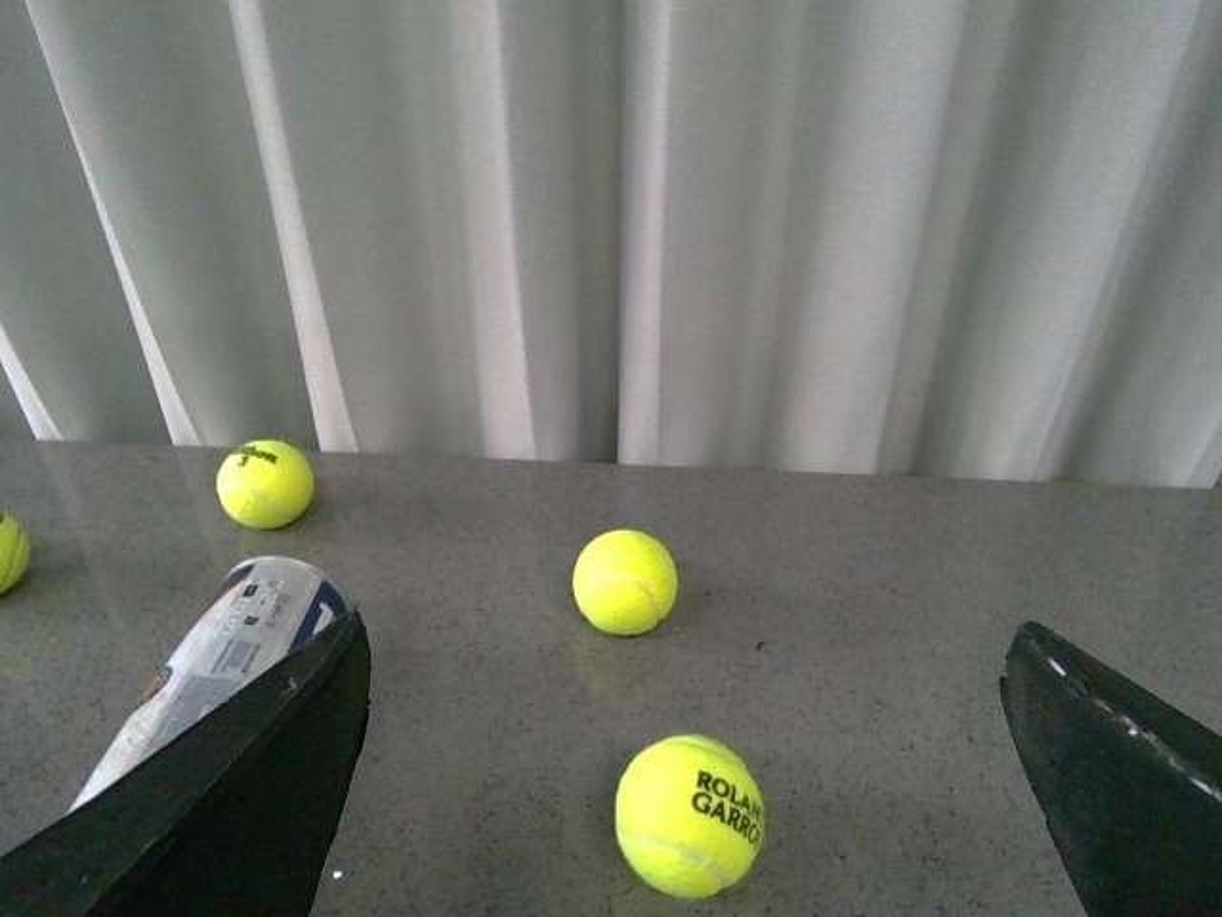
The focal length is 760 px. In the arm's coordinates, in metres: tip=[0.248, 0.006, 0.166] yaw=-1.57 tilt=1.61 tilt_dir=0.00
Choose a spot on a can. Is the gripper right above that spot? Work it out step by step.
Can: at (273, 602)
Going straight down, the gripper lands: below the image
Offset right in the image ~ -0.187 m
Offset up in the image ~ 0.234 m
Image right, in the arm's axes = (cos(yaw), sin(yaw)) = (cos(-1.57), sin(-1.57)) = (0.001, -1.000)
Image up, in the arm's axes = (-sin(yaw), cos(yaw)) = (1.000, 0.001)
Move = offset right * image right + offset up * image up = -0.187 * (0.001, -1.000) + 0.234 * (1.000, 0.001) = (0.234, 0.187) m
New position = tip + move = (0.248, 0.006) + (0.234, 0.187) = (0.482, 0.193) m
Length of the move = sqrt(0.234**2 + 0.187**2) = 0.300 m
Lined up (within 0.02 m)? 0.300 >= 0.02, so no
